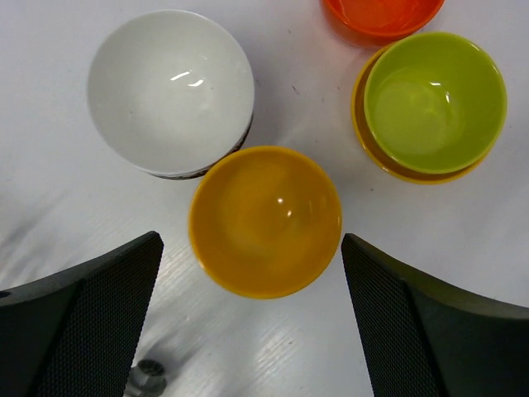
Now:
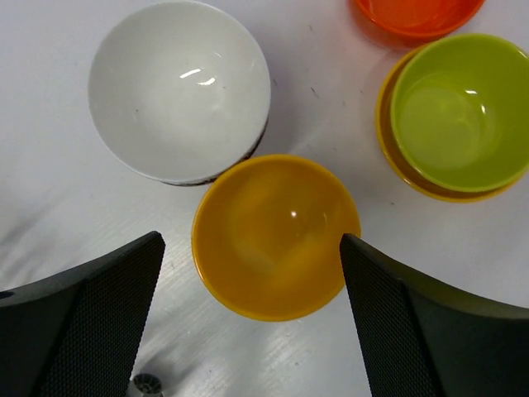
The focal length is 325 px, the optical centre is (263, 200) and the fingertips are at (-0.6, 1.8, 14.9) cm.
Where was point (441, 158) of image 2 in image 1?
[414, 145]
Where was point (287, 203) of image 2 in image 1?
[274, 190]
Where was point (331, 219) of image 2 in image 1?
[315, 204]
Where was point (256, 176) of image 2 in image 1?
[245, 167]
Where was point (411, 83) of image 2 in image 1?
[382, 78]
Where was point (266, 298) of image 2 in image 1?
[260, 279]
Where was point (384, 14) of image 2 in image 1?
[356, 17]
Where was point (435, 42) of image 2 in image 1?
[401, 40]
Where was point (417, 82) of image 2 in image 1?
[388, 77]
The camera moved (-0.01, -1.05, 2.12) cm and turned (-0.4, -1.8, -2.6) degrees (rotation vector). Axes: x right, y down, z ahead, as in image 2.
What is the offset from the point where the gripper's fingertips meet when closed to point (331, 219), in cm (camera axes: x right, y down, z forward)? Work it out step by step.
Match in image 1: (315, 204)
Lens distortion: small
Without the rotation = (315, 204) rotated by (0.4, 1.8, 2.6) degrees = (325, 204)
Disparity in y = 204 - 219 = -15 px
Pixels from centre = 204 - 200 = 4 px
Depth = (focal length * move down - pixels from centre * move ahead) / disparity = (325 * (-1.05) - 4 * 2.12) / (-15) = (-341.25 - 8.48) / (-15) = -349.73 / (-15) = 23.3 cm
Right of the camera = (x - centre x) * depth / focal length = (331 - 263) * 23.3 / 325 = 4.9 cm
Down from the camera = (y - centre y) * depth / focal length = (219 - 200) * 23.3 / 325 = 1.4 cm
Offset = (right, down, depth) - fingertips = (4.9, 1.4, 23.3) - (-0.6, 1.8, 14.9) = (5.5, -0.4, 8.4) cm
Is that point where the fingertips would close? no
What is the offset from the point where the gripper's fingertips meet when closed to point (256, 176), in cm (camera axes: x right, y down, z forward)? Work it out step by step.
Match in image 1: (245, 167)
Lens distortion: small
Without the rotation = (245, 167) rotated by (0.4, 1.8, 2.6) degrees = (257, 164)
Disparity in y = 164 - 176 = -12 px
Pixels from centre = 164 - 200 = -36 px
Depth = (focal length * move down - pixels from centre * move ahead) / disparity = (325 * (-1.05) - (-36) * 2.12) / (-12) = (-341.25 - (-76.32)) / (-12) = -264.93 / (-12) = 22.1 cm
Right of the camera = (x - centre x) * depth / focal length = (256 - 263) * 22.1 / 325 = -0.5 cm
Down from the camera = (y - centre y) * depth / focal length = (176 - 200) * 22.1 / 325 = -1.6 cm
Offset = (right, down, depth) - fingertips = (-0.5, -1.6, 22.1) - (-0.6, 1.8, 14.9) = (0.1, -3.4, 7.2) cm
Is that point where the fingertips would close? no
